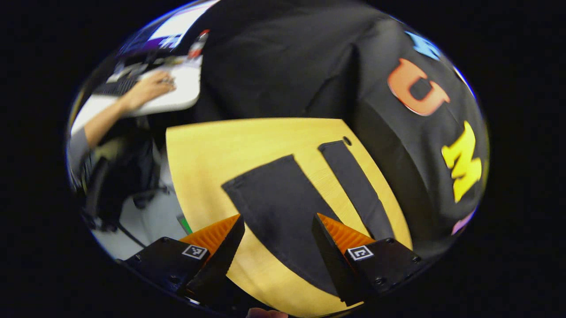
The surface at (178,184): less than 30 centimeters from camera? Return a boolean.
True

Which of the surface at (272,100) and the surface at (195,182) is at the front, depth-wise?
The surface at (195,182).

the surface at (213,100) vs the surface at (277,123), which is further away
The surface at (213,100).

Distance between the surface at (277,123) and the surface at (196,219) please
About 34.4 centimeters.

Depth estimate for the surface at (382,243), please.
About 6.2 centimeters.

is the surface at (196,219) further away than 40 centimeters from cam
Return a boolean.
False

